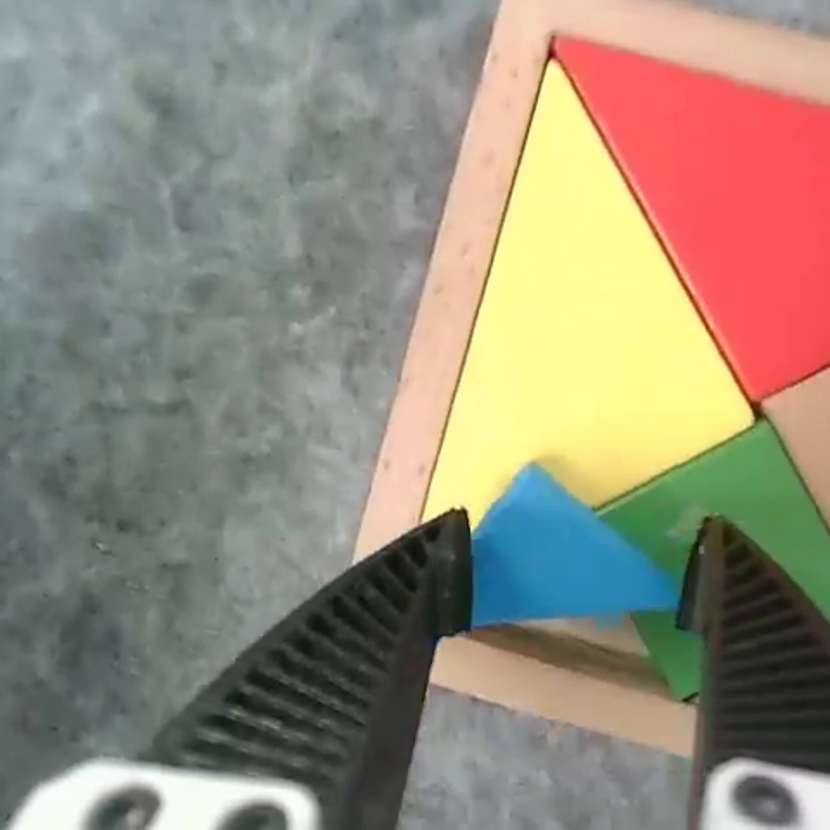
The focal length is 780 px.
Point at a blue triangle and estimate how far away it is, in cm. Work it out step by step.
Position in the image: (549, 555)
Endpoints: (565, 487), (574, 618)
Size in the image = √((574 − 565)² + (618 − 487)²) = 131 px
Physical size ≈ 2.2 cm
Depth = focal length × physical size ÷ size in the image = 780 × 2.2 ÷ 131 = 13.1 cm
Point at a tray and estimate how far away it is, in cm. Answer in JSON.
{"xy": [450, 313], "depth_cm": 13.5}
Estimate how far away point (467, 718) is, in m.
0.147
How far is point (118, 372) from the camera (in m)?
0.148
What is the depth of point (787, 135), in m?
0.128
